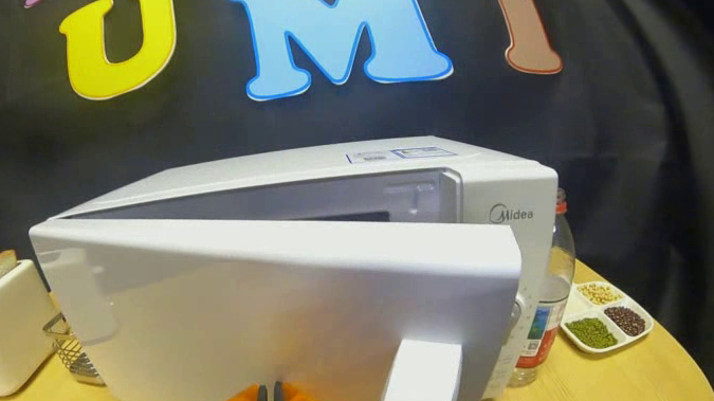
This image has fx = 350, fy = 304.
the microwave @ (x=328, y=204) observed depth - 8.0 in.
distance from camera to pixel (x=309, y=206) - 8.0 in.
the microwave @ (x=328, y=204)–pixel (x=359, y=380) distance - 4.6 in.
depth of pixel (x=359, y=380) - 4.8 in.
